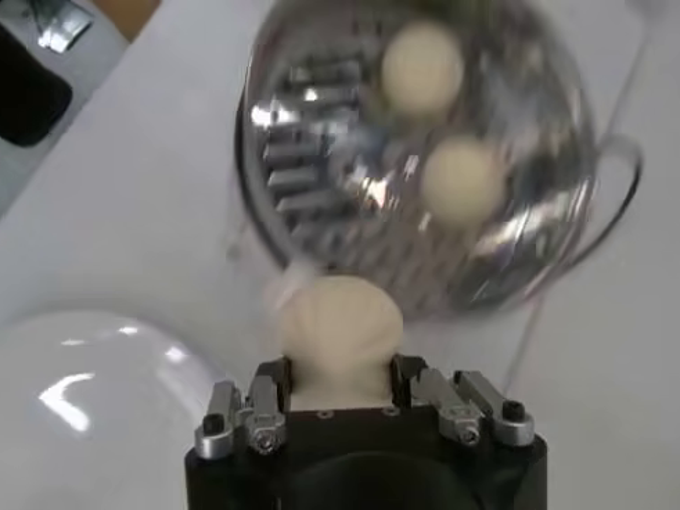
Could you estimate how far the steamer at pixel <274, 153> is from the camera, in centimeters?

38.5 centimeters

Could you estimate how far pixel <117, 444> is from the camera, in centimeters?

44.5 centimeters

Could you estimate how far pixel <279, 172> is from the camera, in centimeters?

38.3 centimeters

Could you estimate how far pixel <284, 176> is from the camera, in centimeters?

38.5 centimeters

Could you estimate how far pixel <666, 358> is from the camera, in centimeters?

70.4 centimeters

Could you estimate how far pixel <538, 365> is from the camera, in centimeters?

63.0 centimeters

